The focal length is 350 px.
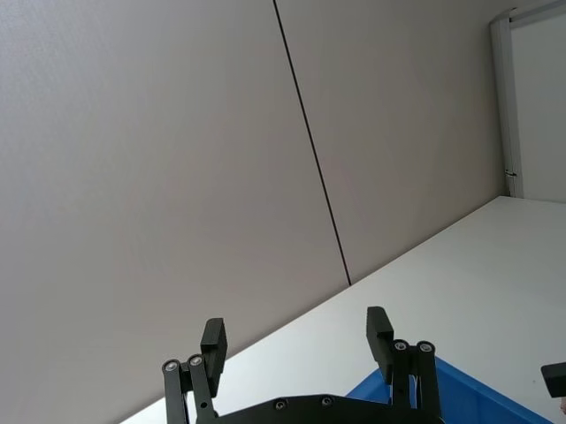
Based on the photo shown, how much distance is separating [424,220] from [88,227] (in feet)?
1.861

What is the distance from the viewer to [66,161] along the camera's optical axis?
394 mm

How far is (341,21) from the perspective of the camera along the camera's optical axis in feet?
1.731

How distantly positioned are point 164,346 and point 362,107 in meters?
0.467

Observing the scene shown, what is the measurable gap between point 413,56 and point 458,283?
387mm

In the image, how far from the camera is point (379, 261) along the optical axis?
635 mm

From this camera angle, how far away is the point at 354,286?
594 mm

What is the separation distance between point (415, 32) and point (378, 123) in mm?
171

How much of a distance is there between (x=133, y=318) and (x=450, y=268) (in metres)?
0.484

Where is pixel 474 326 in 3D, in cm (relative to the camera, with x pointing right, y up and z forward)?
(24.2, -15.2, 43.9)

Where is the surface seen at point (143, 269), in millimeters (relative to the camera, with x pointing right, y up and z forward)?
(-181, -81, 448)

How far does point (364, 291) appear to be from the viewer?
0.573 meters

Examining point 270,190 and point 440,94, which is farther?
point 440,94

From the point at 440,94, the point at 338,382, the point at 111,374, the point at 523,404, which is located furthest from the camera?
the point at 440,94

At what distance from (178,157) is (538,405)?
470 millimetres

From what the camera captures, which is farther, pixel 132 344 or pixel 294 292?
pixel 294 292

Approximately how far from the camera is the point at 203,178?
1.537 ft

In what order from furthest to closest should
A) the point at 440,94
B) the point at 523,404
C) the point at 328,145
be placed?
the point at 440,94 > the point at 328,145 > the point at 523,404

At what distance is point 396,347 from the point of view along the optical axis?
15.8 cm

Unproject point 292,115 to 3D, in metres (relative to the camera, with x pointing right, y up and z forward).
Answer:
(0.012, 0.135, 0.515)

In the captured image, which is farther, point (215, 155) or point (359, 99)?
point (359, 99)

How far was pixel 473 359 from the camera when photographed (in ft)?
1.294

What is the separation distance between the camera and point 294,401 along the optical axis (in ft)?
0.429
